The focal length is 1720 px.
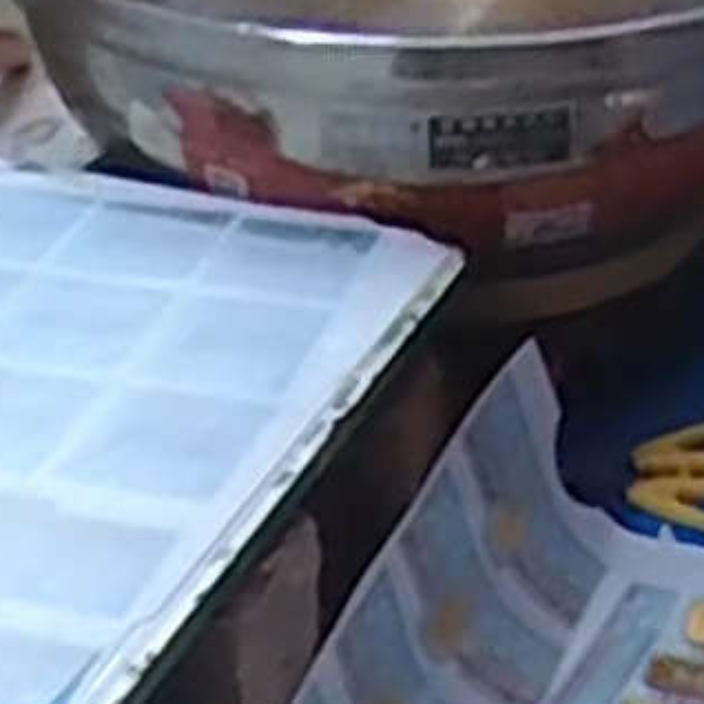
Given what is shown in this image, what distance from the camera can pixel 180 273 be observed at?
21.32 inches

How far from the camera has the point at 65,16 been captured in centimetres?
59.5

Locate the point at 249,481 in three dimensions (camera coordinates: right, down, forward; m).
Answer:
(-0.027, 0.034, 0.454)

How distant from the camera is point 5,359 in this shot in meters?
0.511

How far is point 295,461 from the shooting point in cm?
46.3

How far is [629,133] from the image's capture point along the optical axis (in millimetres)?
545

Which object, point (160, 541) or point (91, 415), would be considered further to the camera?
point (91, 415)

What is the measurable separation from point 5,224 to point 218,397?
12.5 cm

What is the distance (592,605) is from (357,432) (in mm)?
152

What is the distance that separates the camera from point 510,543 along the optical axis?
576 mm

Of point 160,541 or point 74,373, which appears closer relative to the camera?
point 160,541

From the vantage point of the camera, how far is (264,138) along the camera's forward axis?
21.81 inches

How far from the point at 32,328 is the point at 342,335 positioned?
9.3cm

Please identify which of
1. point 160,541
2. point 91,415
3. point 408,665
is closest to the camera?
point 160,541

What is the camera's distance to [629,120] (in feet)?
1.781

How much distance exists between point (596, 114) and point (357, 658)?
0.183 m

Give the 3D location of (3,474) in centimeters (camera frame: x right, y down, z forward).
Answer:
(-9.2, 3.3, 46.9)

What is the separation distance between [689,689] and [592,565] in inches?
2.36

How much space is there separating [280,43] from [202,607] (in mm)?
184

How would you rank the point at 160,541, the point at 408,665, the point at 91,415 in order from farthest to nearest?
the point at 408,665 > the point at 91,415 > the point at 160,541

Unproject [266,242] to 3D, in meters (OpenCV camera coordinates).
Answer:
(-0.026, -0.034, 0.553)

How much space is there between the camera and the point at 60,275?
543 millimetres
